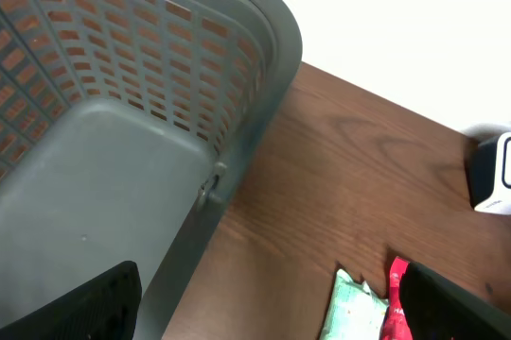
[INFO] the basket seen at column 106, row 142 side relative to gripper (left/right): Left.
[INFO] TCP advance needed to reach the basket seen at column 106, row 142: 0.351m.
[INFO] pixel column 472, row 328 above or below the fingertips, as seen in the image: Below.
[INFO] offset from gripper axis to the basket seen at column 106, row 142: Left 0.237m, down 0.088m.
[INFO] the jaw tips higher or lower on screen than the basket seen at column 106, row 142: Lower.
